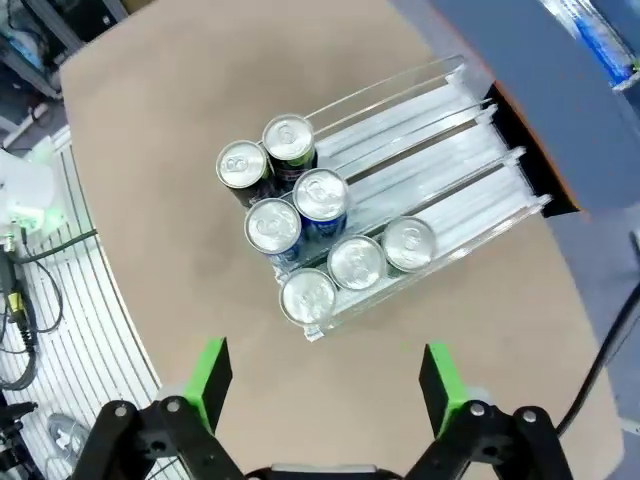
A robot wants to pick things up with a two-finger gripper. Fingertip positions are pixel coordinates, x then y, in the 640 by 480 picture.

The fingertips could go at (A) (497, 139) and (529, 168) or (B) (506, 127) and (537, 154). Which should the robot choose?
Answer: A

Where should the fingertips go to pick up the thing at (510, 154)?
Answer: [[502, 146], [521, 165]]

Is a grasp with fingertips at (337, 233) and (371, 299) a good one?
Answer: Yes

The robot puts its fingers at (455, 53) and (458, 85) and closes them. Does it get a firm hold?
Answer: Yes

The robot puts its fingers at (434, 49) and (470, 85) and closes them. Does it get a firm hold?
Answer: No

